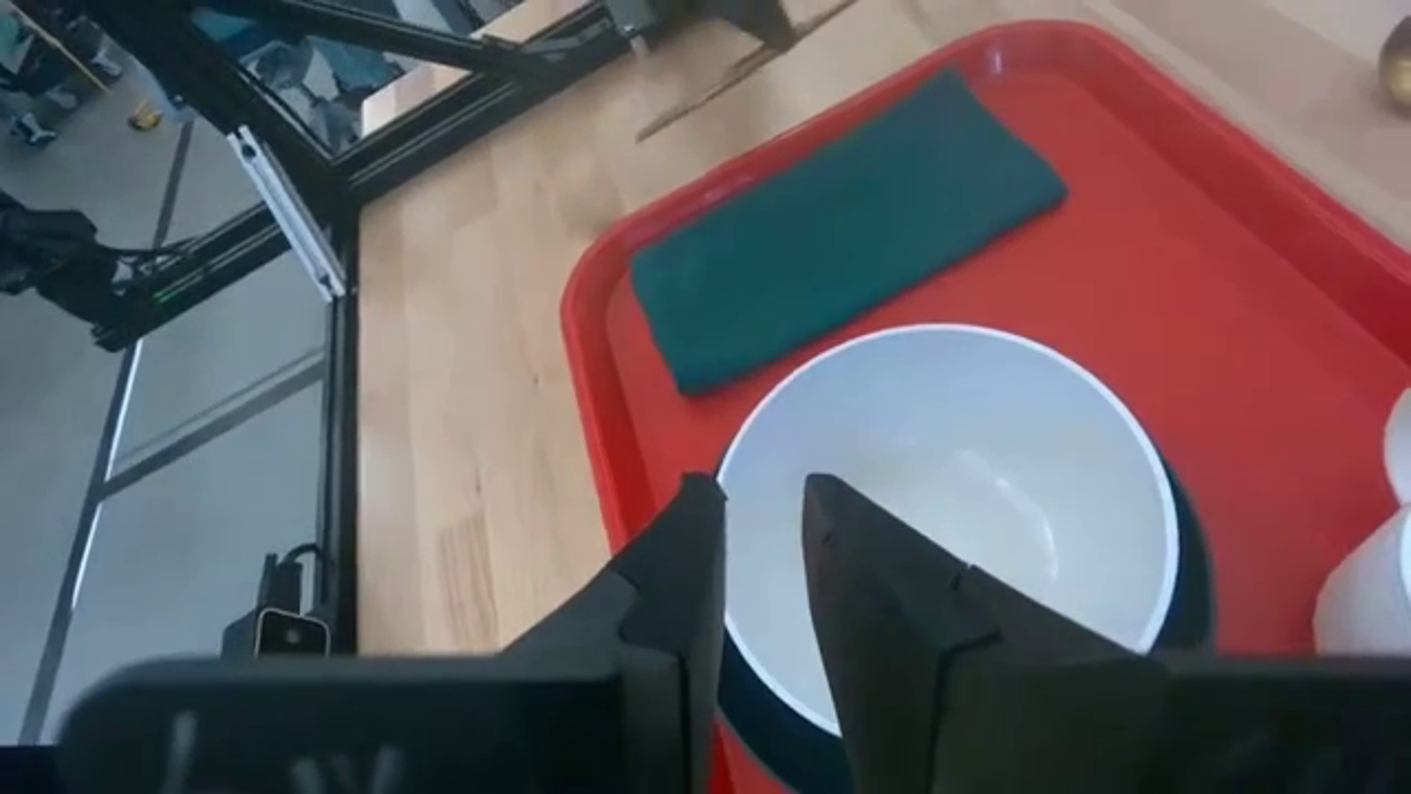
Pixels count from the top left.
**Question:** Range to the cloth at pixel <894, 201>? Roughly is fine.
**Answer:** 410 mm

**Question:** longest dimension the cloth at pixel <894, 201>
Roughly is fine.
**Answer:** 236 mm

